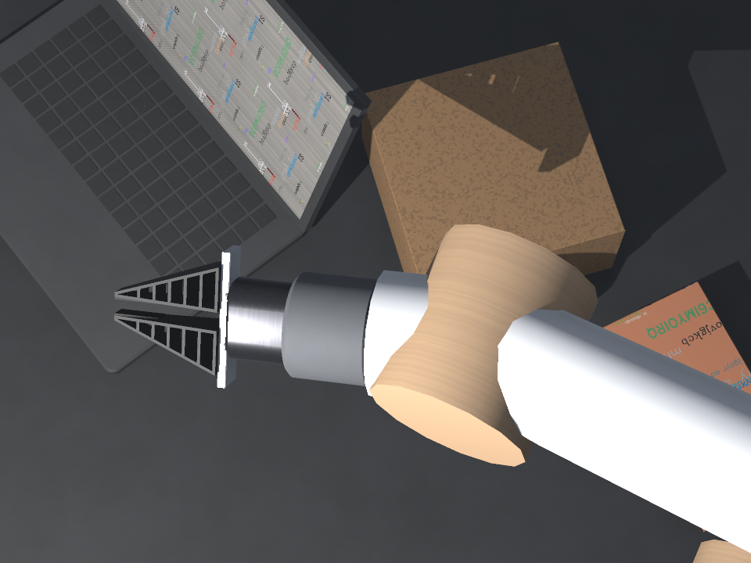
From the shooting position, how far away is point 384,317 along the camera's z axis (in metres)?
1.205

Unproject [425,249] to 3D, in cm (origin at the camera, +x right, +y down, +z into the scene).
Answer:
(4.2, -2.7, 157.1)

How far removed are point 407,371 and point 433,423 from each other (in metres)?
0.058

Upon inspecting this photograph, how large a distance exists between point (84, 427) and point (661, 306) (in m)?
0.499

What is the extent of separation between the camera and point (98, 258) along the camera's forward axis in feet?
5.437

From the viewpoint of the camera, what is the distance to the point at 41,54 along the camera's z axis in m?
1.718

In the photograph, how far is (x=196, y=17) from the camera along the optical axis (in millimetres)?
1637

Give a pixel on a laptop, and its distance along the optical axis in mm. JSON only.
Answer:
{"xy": [163, 148], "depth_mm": 1689}

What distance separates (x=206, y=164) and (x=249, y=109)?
0.249 feet

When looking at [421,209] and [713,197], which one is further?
[713,197]

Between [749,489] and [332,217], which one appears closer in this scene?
[749,489]

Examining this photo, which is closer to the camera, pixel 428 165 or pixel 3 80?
pixel 428 165

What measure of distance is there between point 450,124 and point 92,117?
12.91 inches

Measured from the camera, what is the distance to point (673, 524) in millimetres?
1596

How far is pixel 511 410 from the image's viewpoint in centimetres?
117.2

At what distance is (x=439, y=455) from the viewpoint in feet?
5.297

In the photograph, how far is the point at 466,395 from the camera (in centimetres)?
116.5

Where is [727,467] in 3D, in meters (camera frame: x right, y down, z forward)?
(0.197, 0.104, 1.071)
